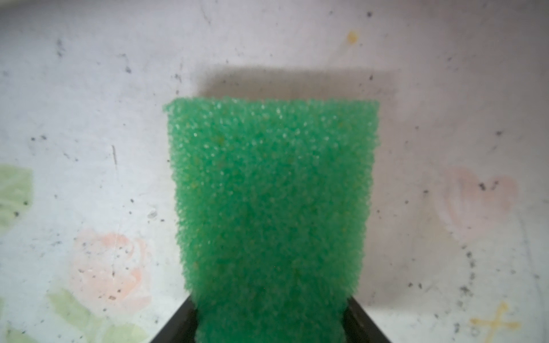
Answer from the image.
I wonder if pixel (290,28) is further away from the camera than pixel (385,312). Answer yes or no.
no
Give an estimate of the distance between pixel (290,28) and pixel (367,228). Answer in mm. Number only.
86
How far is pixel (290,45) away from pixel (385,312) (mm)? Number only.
127
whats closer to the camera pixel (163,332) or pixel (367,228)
pixel (163,332)
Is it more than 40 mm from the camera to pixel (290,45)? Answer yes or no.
yes
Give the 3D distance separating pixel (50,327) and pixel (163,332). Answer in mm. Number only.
99
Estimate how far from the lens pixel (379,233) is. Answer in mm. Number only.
90
